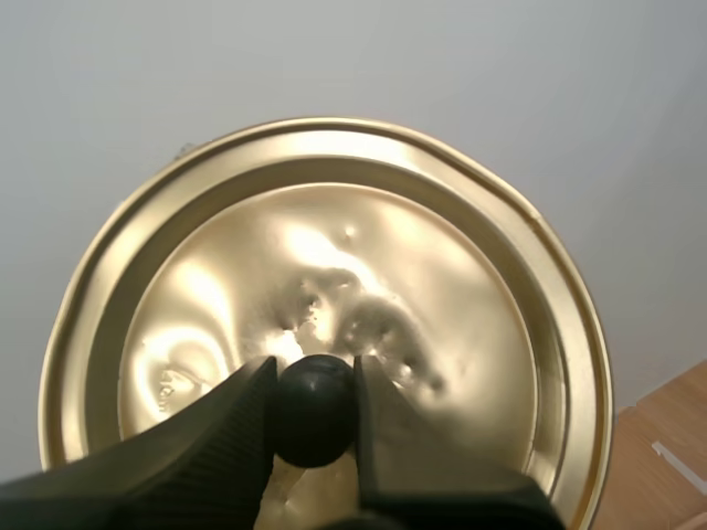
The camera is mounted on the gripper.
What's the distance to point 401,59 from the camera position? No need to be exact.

approximately 38 centimeters

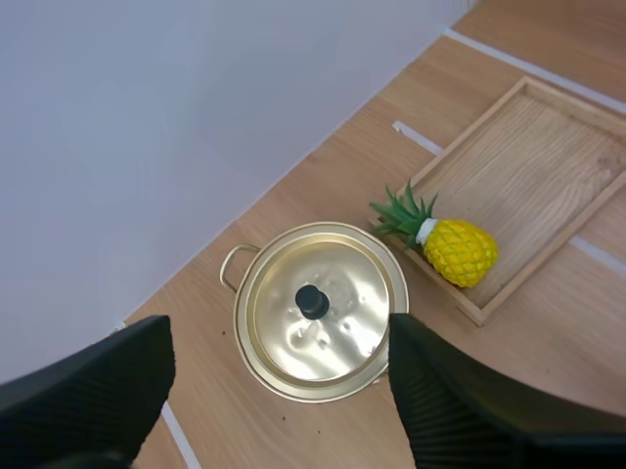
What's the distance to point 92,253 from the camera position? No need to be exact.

approximately 40 centimeters

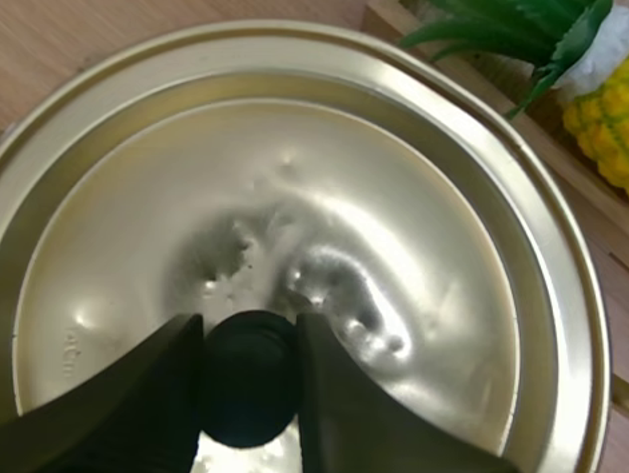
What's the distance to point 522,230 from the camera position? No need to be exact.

approximately 13 centimeters

